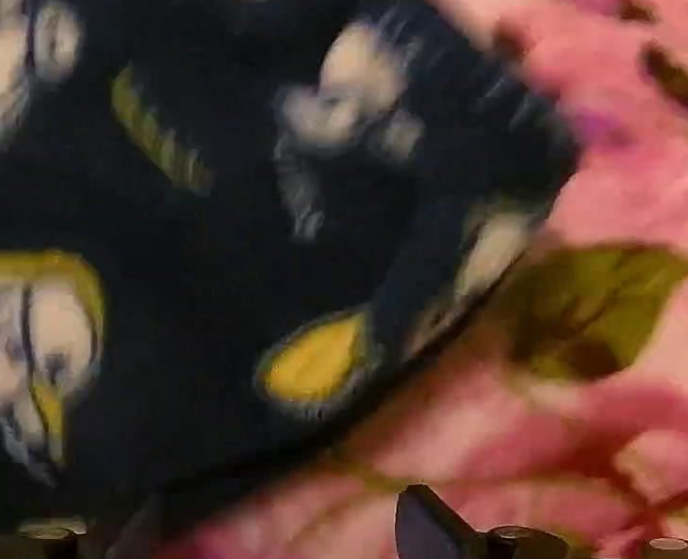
Could you tell me how far apart the spot at pixel <513, 180> and the spot at pixel <69, 284> really are?
(A) 10.7 centimeters
(B) 22.4 centimeters
(C) 2.5 centimeters
(D) 5.1 centimeters
=> A
Could you tell me how far apart the spot at pixel <578, 308> and the spot at pixel <573, 270> really are?
(A) 2.4 centimeters
(B) 4.6 centimeters
(C) 1.2 centimeters
=> C
Could you tell me how far apart the spot at pixel <81, 35> and the spot at pixel <17, 445> really are?
(A) 5.7 centimeters
(B) 12.0 centimeters
(C) 25.1 centimeters
(D) 2.7 centimeters
=> B
Checking: how far is the spot at pixel <69, 284> from my camera right now?
(A) 5.0 centimeters
(B) 29.2 centimeters
(C) 9.0 centimeters
(D) 16.2 centimeters
=> D
For the spot at pixel <17, 445> and the spot at pixel <578, 308>, which is farther from the camera?
(A) the spot at pixel <578, 308>
(B) the spot at pixel <17, 445>
=> A
